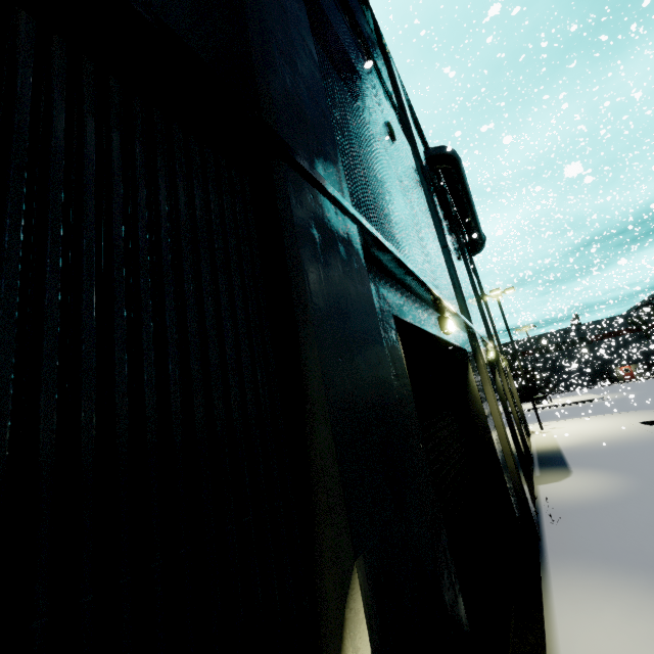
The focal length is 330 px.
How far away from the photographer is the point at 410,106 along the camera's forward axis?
43.8 feet

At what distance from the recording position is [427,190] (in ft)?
31.8

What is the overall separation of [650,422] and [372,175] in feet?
76.4

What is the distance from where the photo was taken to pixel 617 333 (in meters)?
56.9

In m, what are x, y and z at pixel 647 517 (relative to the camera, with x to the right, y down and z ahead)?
(7.26, 4.32, 7.41)

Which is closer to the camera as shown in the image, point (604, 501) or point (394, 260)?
point (394, 260)

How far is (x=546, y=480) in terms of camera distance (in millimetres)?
11297

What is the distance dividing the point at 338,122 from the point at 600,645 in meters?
7.39

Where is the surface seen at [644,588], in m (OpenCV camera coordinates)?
(5.01, 4.13, 5.17)

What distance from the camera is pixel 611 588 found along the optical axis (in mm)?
5312

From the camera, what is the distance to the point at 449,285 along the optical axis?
8.36 m

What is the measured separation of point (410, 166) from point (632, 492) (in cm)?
1075

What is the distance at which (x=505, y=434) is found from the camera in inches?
310

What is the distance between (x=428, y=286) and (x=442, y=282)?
3.57 meters

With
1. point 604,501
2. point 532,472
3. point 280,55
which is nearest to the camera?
point 280,55

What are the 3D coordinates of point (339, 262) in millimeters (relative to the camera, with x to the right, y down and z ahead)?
(79, -402, 2023)

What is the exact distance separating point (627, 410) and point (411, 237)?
30.1 m

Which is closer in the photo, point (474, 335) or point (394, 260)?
point (394, 260)

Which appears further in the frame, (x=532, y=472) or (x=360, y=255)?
(x=532, y=472)

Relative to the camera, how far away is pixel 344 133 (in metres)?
3.88

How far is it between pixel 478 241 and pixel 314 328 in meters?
25.1

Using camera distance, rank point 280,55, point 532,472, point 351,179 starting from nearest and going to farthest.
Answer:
point 280,55, point 351,179, point 532,472

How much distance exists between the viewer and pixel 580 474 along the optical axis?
11250 mm
